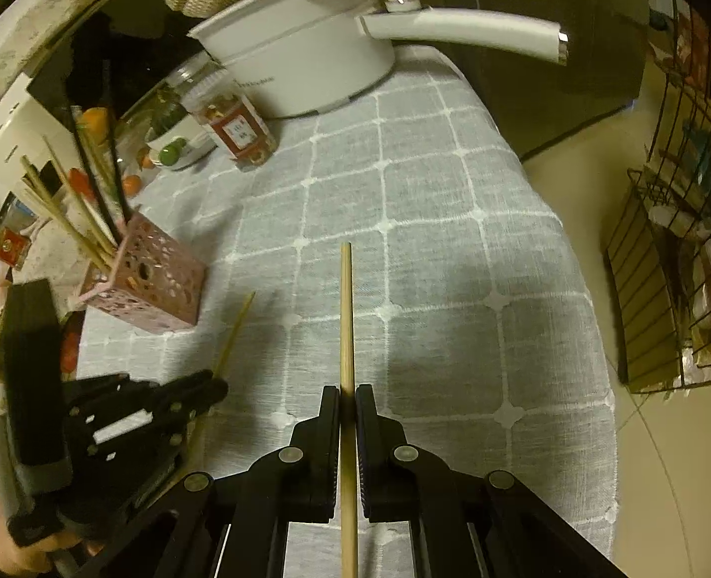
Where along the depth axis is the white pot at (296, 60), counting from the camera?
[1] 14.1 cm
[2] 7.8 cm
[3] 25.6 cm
[3]
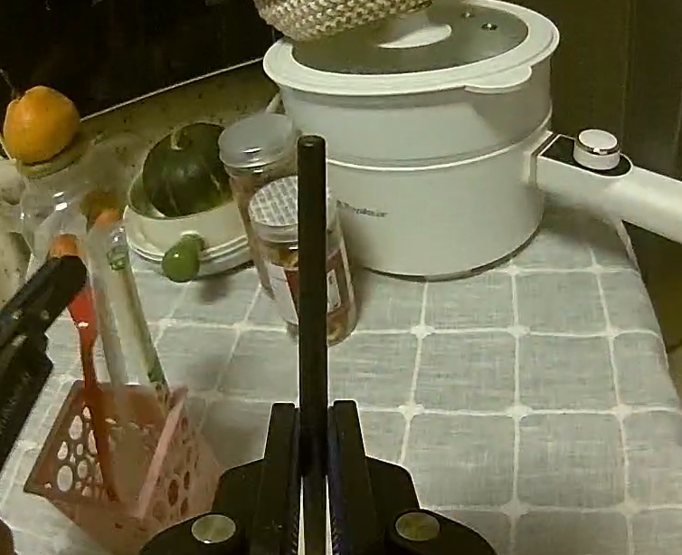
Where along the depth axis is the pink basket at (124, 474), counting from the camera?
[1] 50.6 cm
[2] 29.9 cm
[2]
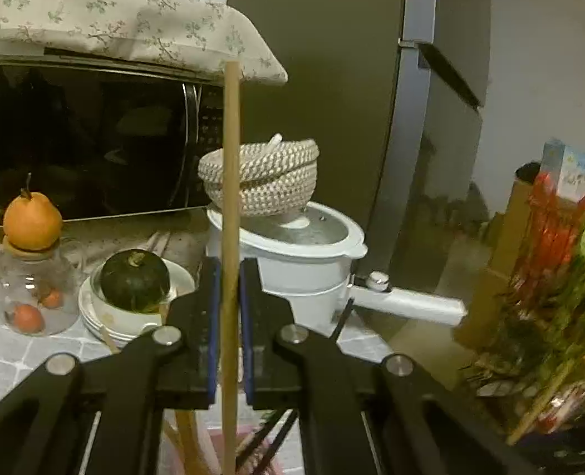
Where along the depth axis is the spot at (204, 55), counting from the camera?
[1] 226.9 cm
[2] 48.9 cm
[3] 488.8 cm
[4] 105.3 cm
[2]
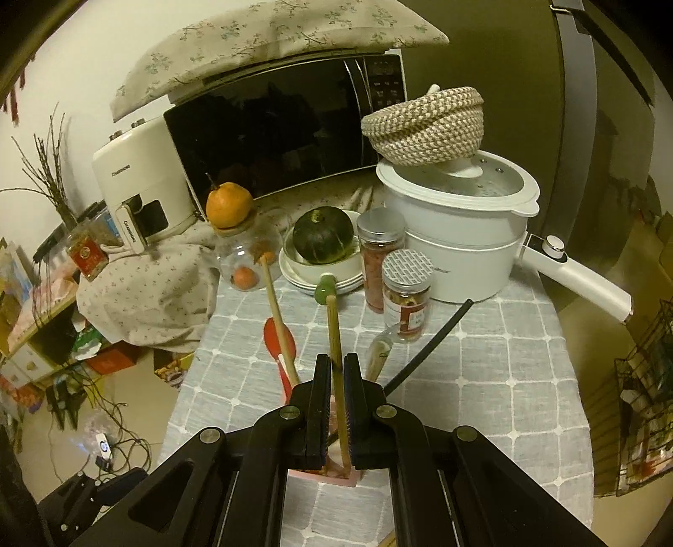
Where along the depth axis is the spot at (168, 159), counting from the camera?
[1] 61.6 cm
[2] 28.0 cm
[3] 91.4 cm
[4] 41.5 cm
[4]
